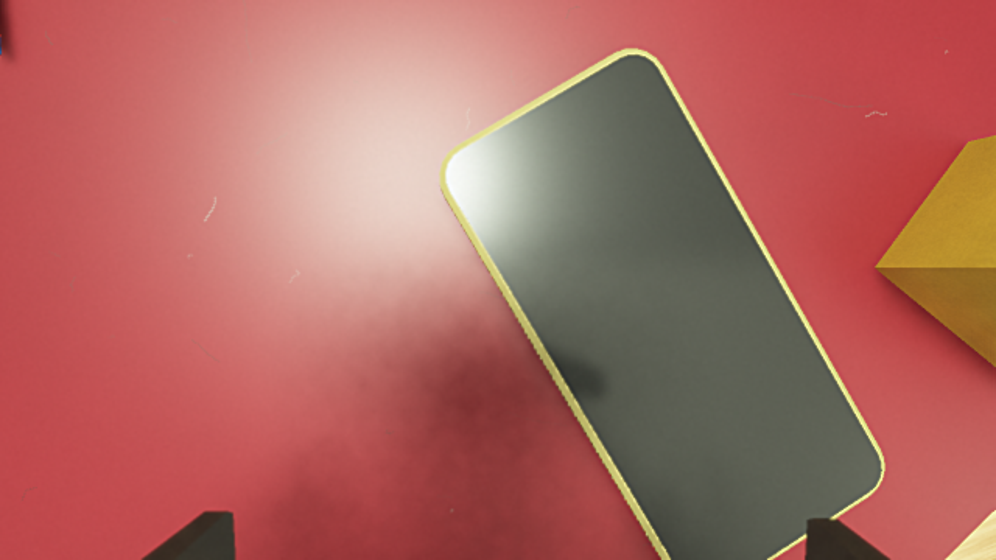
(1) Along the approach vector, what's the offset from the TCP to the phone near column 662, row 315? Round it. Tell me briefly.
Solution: 0.07 m more.
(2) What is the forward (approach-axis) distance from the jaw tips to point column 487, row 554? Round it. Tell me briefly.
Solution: Approximately 0.07 m.
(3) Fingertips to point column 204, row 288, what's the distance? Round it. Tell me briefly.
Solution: Close to 0.11 m.
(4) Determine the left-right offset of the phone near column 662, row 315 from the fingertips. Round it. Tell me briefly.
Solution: About 0.04 m right, I think.
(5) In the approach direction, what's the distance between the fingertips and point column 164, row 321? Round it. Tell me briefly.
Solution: Around 0.07 m forward.
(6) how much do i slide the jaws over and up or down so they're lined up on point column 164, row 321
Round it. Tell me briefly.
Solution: Go 0.10 m left and 0.02 m up.
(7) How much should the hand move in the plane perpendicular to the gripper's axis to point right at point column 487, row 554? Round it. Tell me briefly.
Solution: You'd go 0.01 m left and 0.04 m down.
